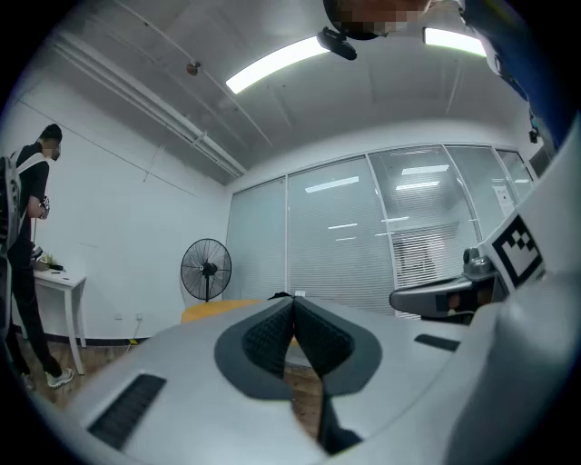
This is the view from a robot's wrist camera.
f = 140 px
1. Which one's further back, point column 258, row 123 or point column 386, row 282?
Point column 258, row 123
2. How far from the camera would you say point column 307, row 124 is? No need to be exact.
Approx. 195 centimeters
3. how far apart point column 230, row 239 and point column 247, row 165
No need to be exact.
Approx. 135 centimeters
